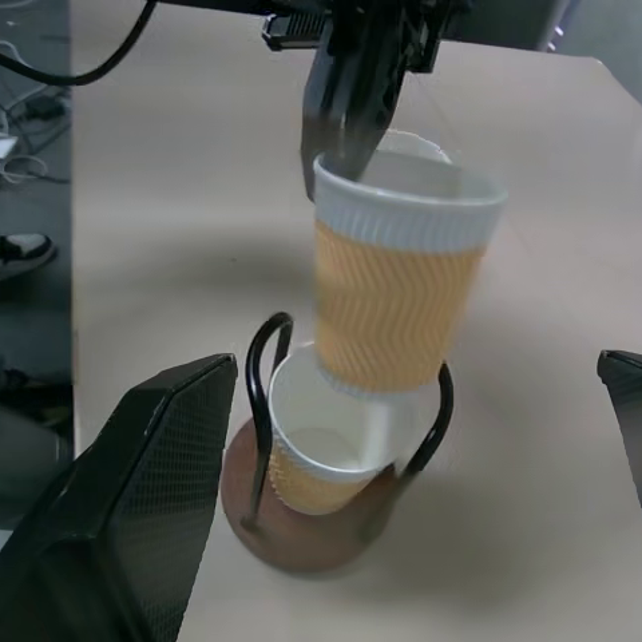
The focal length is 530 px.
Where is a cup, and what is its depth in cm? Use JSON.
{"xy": [404, 233], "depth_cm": 16.1}
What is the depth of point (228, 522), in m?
0.292
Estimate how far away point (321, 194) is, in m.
0.170
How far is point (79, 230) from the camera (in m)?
0.397
